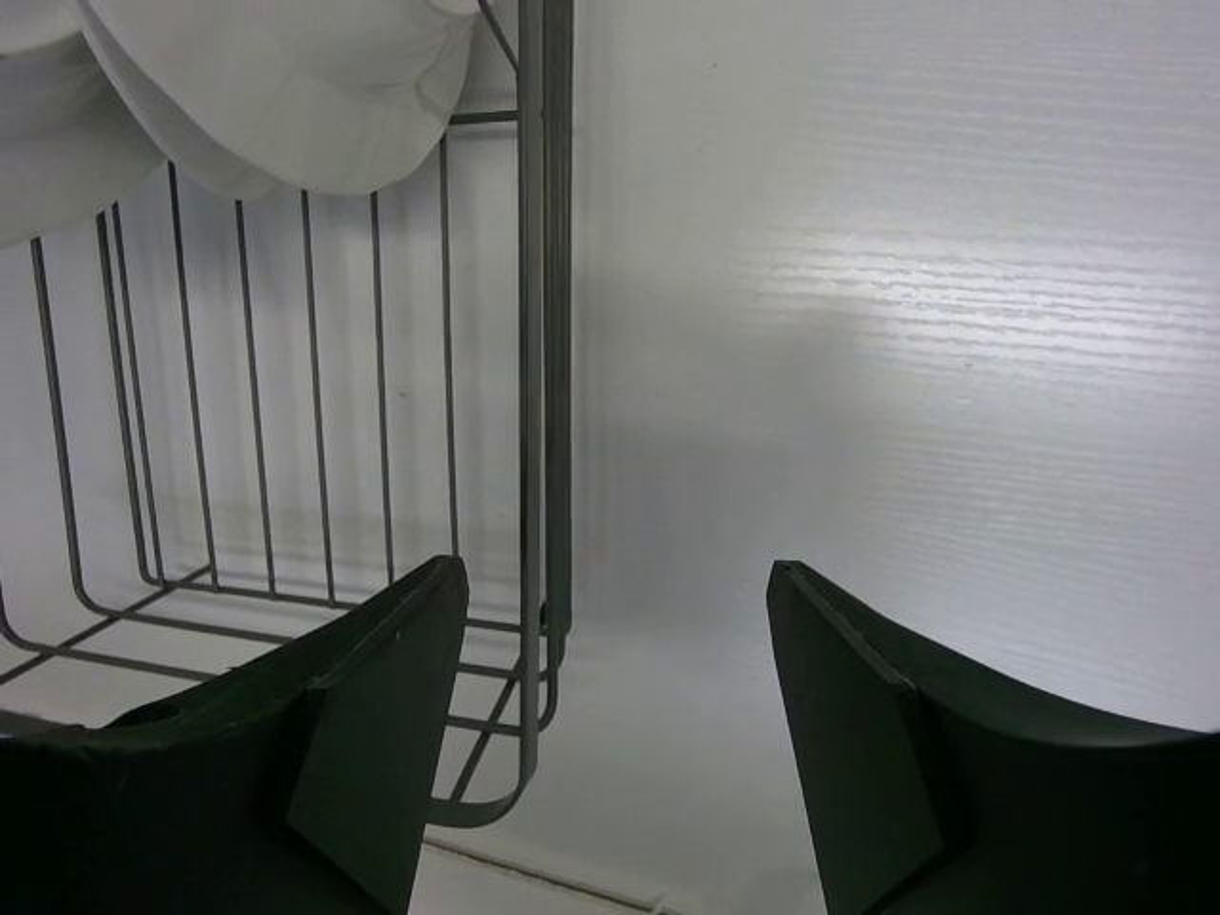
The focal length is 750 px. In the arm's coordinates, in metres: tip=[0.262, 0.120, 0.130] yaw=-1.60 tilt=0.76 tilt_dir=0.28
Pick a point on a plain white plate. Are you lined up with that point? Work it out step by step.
Plain white plate: pixel (73, 147)
Where the gripper would land, going straight down: (721, 472)
Offset right in the image ~ -0.131 m
Offset up in the image ~ 0.092 m
Image right, in the arm's axes = (cos(yaw), sin(yaw)) = (cos(-1.60), sin(-1.60)) = (-0.029, -1.000)
Image up, in the arm's axes = (-sin(yaw), cos(yaw)) = (1.000, -0.029)
Move = offset right * image right + offset up * image up = -0.131 * (-0.029, -1.000) + 0.092 * (1.000, -0.029) = (0.096, 0.128) m
Target = tip + move = (0.262, 0.120) + (0.096, 0.128) = (0.358, 0.248) m
Length of the move = sqrt(0.096**2 + 0.128**2) = 0.160 m
Lined up (within 0.02 m)? 0.160 >= 0.02, so no
